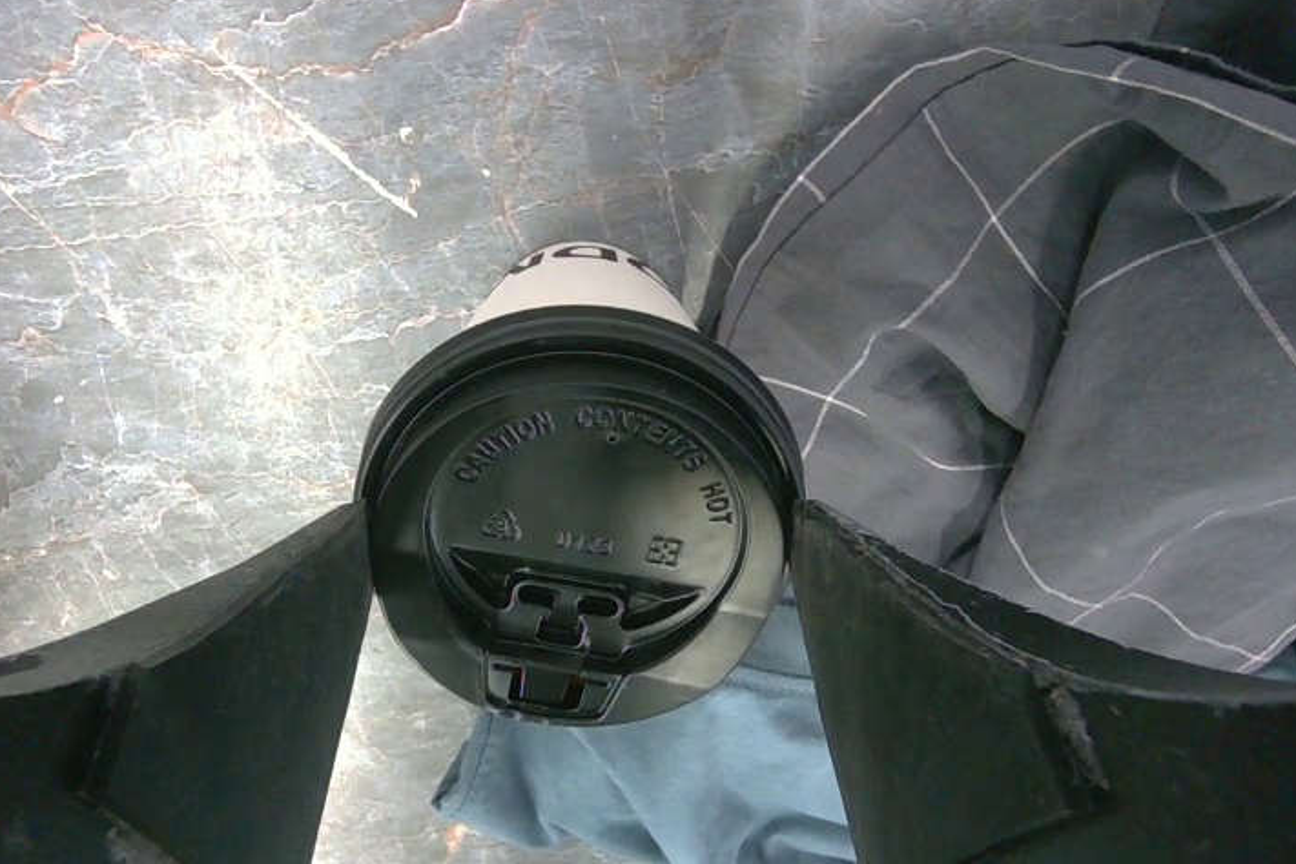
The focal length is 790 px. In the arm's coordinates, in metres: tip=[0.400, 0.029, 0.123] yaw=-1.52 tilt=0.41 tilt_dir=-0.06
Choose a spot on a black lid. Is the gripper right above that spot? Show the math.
Black lid: at (578, 480)
Where the gripper would land: (580, 517)
Offset right in the picture ≈ 0.000 m
Offset up in the picture ≈ 0.011 m
Picture right, in the arm's axes = (cos(yaw), sin(yaw)) = (cos(-1.52), sin(-1.52)) = (0.051, -0.999)
Picture up, in the arm's axes = (-sin(yaw), cos(yaw)) = (0.999, 0.051)
Move = offset right · picture right + offset up · picture up = 0.000 · (0.051, -0.999) + 0.011 · (0.999, 0.051) = (0.011, 0.001) m
New position = tip + move = (0.400, 0.029) + (0.011, 0.001) = (0.411, 0.030) m
Length of the move = √(0.011² + 0.001²) = 0.011 m
Lined up (within 0.02 m)? 0.011 < 0.02, so yes
